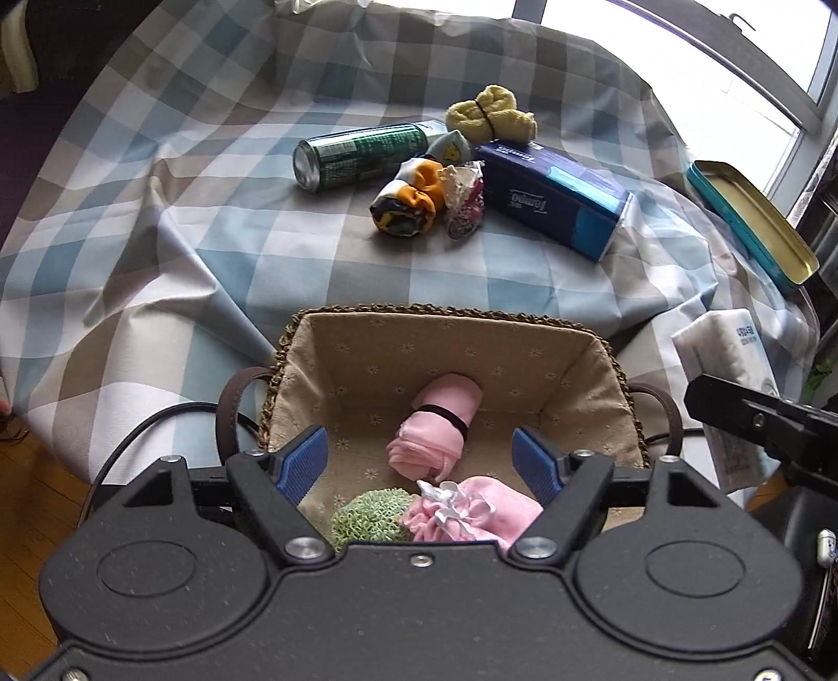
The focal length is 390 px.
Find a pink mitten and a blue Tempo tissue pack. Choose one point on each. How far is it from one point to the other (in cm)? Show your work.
Pink mitten: at (429, 440), depth ≈ 24.7 cm
Blue Tempo tissue pack: at (530, 183), depth ≈ 34.2 cm
Offset across the image ≈ 23.7 cm
Depth offset = 34.2 - 24.7 = 9.5 cm
Distance = sqrt(offset across the image^2 + depth offset^2) = sqrt(23.7^2 + 9.5^2) = 25.5 cm
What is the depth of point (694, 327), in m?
0.13
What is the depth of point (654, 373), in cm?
27.9
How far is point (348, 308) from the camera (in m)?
0.26
